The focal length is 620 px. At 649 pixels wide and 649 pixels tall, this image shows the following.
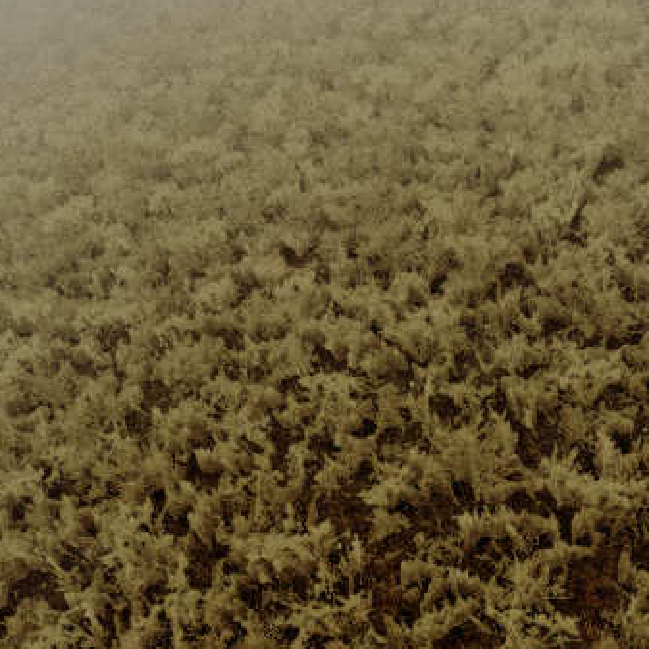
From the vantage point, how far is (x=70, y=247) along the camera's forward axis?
8.00 meters

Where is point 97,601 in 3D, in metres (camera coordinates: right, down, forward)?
(-1.83, 2.20, 5.19)

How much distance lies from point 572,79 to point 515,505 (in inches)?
245

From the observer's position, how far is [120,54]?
13.5 meters

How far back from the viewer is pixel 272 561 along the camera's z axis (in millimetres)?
4874

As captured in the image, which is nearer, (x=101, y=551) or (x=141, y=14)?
(x=101, y=551)

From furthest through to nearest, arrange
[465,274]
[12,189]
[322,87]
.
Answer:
1. [322,87]
2. [12,189]
3. [465,274]

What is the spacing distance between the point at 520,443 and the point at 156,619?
318cm

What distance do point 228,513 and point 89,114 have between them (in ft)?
29.6

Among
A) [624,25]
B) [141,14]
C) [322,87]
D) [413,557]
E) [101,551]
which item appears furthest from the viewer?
[141,14]

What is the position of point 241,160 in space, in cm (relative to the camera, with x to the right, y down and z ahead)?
(-134, -268, 974)

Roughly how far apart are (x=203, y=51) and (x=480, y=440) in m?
9.87

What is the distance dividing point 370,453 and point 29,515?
3075 millimetres

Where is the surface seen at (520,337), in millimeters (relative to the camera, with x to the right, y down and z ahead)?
(1850, 100, 5841)

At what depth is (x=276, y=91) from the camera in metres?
10.5

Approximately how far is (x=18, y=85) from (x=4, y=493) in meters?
11.8

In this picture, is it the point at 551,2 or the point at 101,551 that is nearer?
the point at 101,551

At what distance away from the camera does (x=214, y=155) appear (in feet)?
30.1

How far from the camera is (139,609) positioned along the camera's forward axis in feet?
16.2

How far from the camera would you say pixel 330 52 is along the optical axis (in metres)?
10.9

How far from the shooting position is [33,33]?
51.7 ft

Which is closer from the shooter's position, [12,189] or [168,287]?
[168,287]

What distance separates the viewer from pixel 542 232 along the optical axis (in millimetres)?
6807
